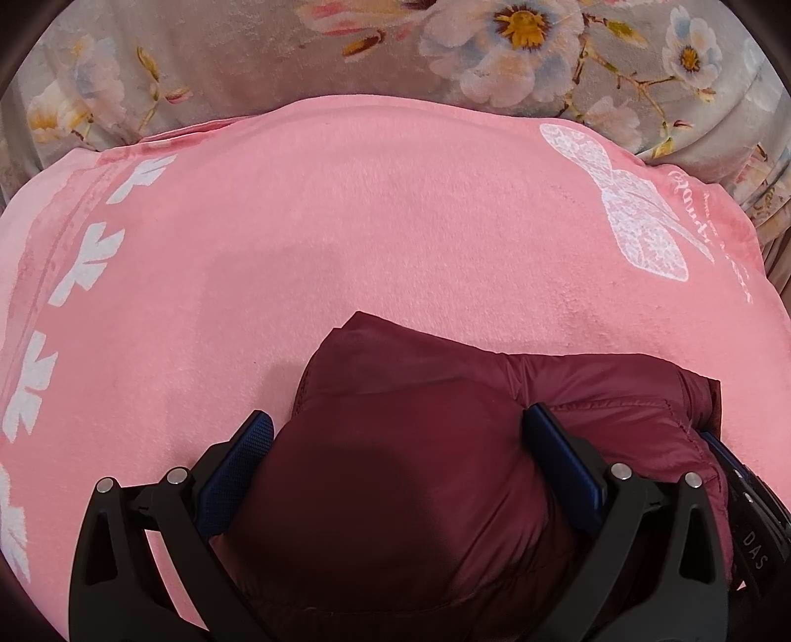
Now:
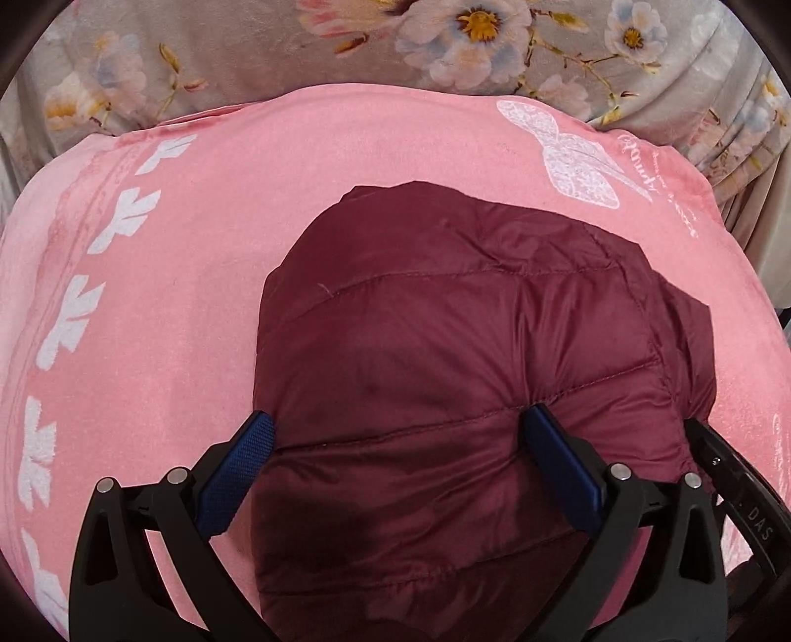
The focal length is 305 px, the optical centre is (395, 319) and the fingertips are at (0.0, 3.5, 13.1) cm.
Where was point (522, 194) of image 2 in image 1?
[587, 269]
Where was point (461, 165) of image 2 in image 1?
[506, 219]
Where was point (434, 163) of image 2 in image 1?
[469, 214]
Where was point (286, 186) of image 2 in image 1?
[259, 243]
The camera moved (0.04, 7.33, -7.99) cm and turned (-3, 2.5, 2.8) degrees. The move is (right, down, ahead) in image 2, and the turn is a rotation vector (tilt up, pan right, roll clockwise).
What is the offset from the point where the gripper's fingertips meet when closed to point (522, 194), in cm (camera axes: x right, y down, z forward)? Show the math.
Match in image 1: (587, 269)
Lens distortion: too large to triangulate
Depth ≈ 27.0 cm
Right of the camera ≈ 12.9 cm
Down from the camera ≈ -12.7 cm
From the fingertips = (right, down, depth) - fingertips = (12.9, -12.7, 27.0) - (0.0, 3.5, 13.1) = (12.9, -16.2, 13.9) cm
Between the fingers? no
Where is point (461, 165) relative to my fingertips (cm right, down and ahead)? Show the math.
Match in image 1: (506, 219)
Lens distortion: too large to triangulate
Depth ≈ 28.5 cm
Right of the camera ≈ 6.9 cm
Down from the camera ≈ -16.2 cm
From the fingertips = (right, down, depth) - fingertips = (6.9, -16.2, 28.5) - (0.0, 3.5, 13.1) = (6.9, -19.7, 15.4) cm
Between the fingers? no
